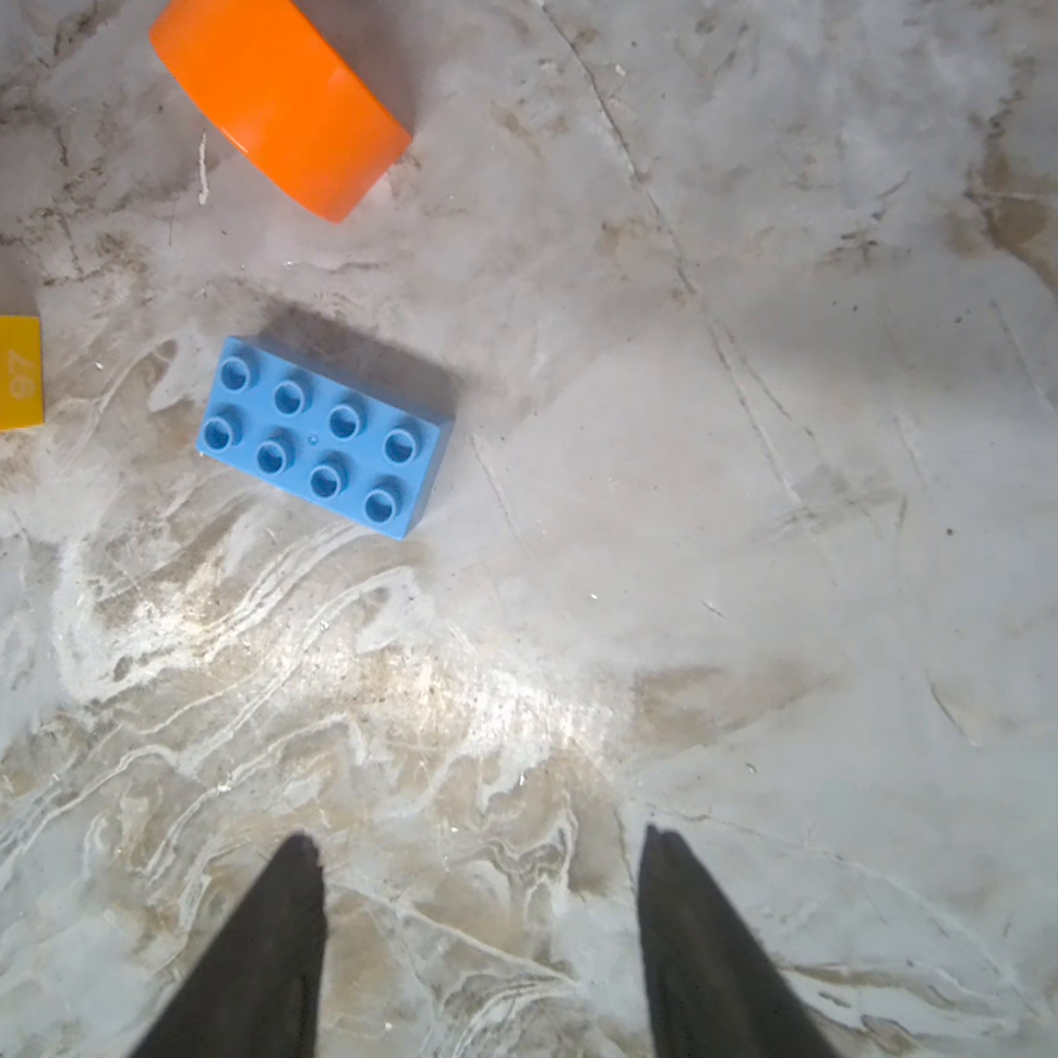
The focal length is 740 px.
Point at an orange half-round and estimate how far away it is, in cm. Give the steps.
Position in the image: (244, 51)
Endpoints: (219, 129), (323, 39)
Apparent size = √((323 - 219)² + (129 - 39)²) = 138 px
Real size ≈ 3.1 cm
Depth = focal length · real size / apparent size = 740 · 3.1 / 138 = 16.6 cm
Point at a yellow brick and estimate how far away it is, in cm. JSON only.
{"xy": [19, 356], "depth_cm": 22.2}
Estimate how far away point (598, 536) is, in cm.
21.0
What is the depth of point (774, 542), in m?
0.202
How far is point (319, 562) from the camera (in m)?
0.225
